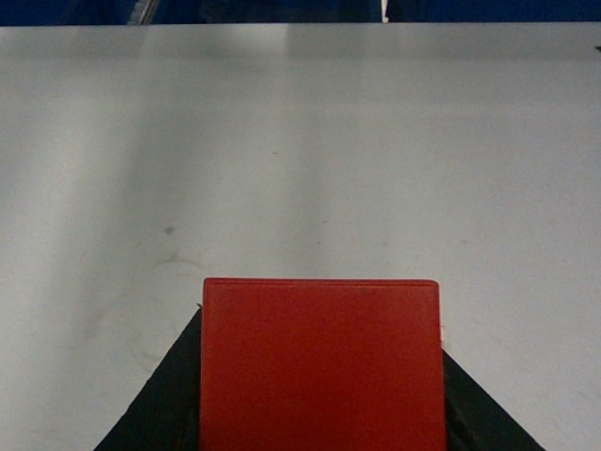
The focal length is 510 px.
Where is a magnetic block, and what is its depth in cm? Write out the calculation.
Pixel: (321, 377)
Edge pixels: (201, 392), (442, 392)
Apparent size = 442 - 201 = 241 px
True size ~ 3.4 cm
Distance from the camera = focal length * true size / apparent size = 510 * 3.4 / 241 = 7.2 cm
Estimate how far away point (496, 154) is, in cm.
31.7
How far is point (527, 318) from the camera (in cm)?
26.6
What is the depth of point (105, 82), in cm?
37.6
